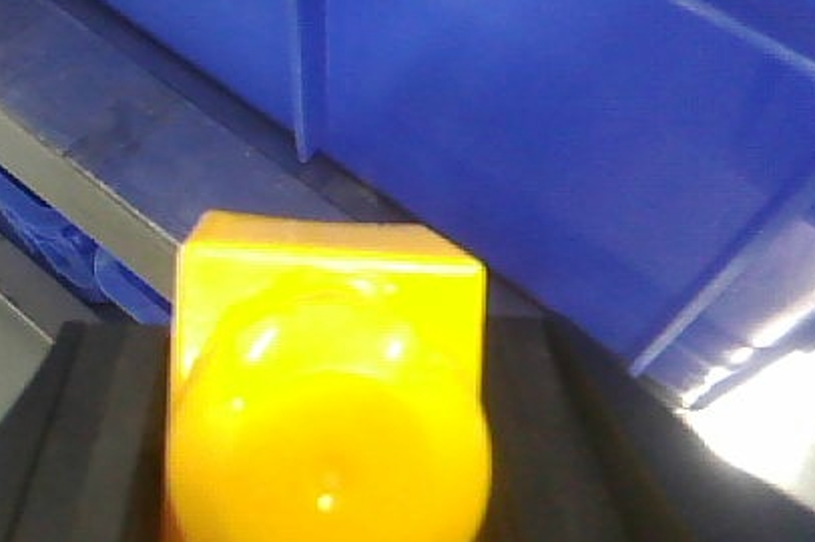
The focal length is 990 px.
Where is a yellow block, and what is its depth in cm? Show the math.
Pixel: (328, 462)
Opposite edges: (167, 426), (486, 441)
Size in pixels = √((486 - 167)² + (441 - 426)²) = 319 px
Actual size ≈ 2.7 cm
Depth = focal length · actual size / size in pixels = 990 · 2.7 / 319 = 8.4 cm
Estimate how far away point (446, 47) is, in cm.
20.3
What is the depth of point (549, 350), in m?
0.102
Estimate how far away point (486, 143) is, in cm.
21.9
